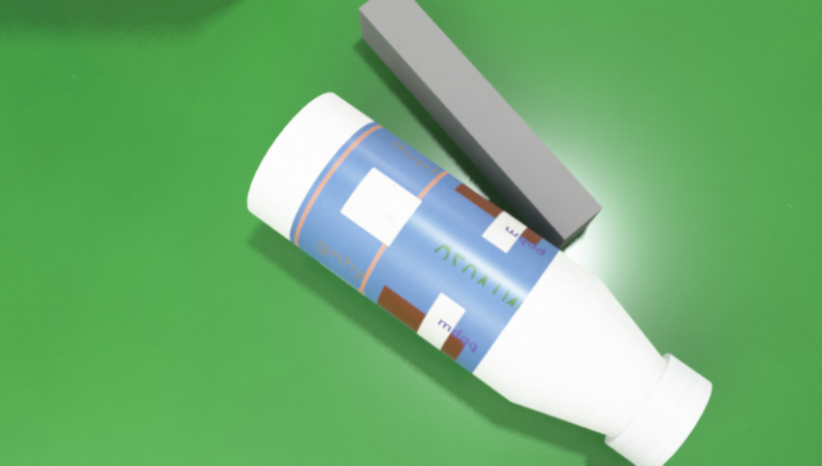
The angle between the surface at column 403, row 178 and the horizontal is 24°.
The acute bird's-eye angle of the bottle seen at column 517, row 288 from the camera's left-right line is 36°.
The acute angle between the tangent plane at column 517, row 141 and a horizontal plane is 0°.
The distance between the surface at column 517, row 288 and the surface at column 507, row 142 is 5 centimeters.
